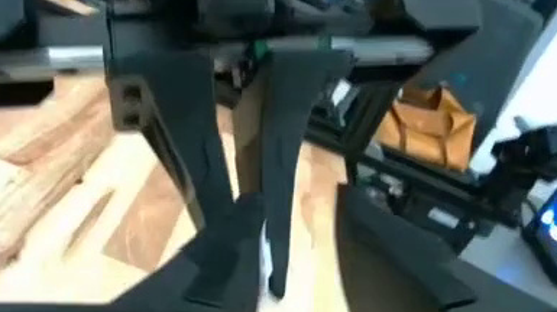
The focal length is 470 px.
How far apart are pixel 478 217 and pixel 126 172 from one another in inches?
20.27

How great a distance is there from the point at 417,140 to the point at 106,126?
120.2 cm

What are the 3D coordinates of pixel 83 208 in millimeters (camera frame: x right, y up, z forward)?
(-162, -44, 380)

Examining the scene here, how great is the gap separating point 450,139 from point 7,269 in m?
1.441

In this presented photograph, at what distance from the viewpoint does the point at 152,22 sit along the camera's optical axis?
13.6 cm

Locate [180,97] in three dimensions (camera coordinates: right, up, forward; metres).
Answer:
(-0.029, 0.017, 0.133)

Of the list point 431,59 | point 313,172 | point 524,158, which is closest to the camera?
point 431,59

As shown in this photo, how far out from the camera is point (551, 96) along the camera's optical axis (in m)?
2.874

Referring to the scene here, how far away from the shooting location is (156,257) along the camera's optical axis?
1.213ft

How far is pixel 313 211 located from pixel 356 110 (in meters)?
0.198

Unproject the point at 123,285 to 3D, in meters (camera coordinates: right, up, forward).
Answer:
(-0.112, -0.093, 0.334)

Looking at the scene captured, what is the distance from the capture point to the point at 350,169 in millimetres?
669

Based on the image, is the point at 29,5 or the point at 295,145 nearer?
the point at 29,5

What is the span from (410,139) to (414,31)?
1.398 metres

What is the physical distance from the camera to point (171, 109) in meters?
0.134

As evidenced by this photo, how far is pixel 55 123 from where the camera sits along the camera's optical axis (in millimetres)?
460

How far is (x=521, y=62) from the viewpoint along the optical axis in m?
1.632

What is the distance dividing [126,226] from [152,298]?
0.344 m

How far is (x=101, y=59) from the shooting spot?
0.473 feet

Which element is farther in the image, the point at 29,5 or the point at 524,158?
the point at 524,158

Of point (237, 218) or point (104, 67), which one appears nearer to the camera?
point (237, 218)

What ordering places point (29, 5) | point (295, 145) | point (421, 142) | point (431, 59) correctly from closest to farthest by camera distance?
1. point (29, 5)
2. point (295, 145)
3. point (431, 59)
4. point (421, 142)

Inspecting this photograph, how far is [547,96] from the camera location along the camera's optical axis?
2883 mm
